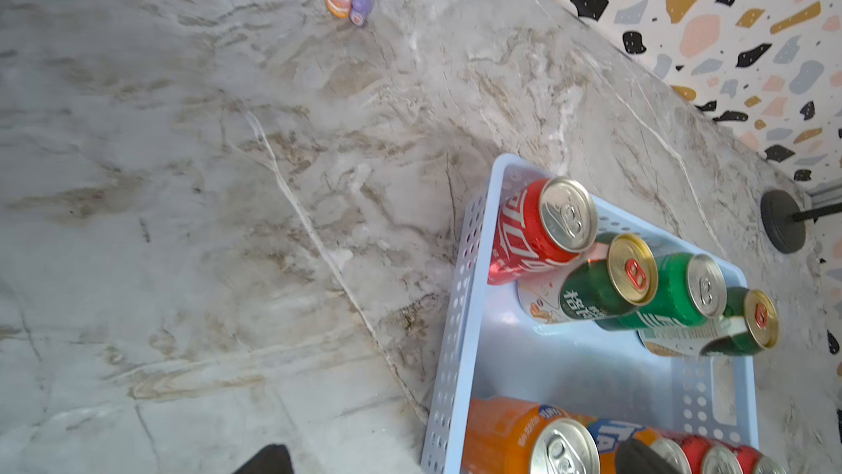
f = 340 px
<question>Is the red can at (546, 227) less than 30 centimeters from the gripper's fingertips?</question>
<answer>Yes.</answer>
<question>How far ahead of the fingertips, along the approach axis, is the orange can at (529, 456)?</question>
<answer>6.7 centimeters.</answer>
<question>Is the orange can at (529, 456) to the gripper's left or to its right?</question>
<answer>Right.</answer>
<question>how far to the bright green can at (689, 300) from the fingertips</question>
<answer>27.6 centimeters.</answer>
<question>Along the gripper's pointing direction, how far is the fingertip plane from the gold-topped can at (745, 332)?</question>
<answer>18.8 centimeters.</answer>
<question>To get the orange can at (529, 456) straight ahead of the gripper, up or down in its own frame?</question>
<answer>Down.</answer>
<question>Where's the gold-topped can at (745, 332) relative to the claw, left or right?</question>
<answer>Right.</answer>
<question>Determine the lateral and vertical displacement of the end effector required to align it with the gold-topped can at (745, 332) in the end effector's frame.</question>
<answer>27.0 centimeters right; 9.9 centimeters down.</answer>
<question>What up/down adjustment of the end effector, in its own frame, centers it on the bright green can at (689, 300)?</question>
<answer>6.3 centimeters down.</answer>
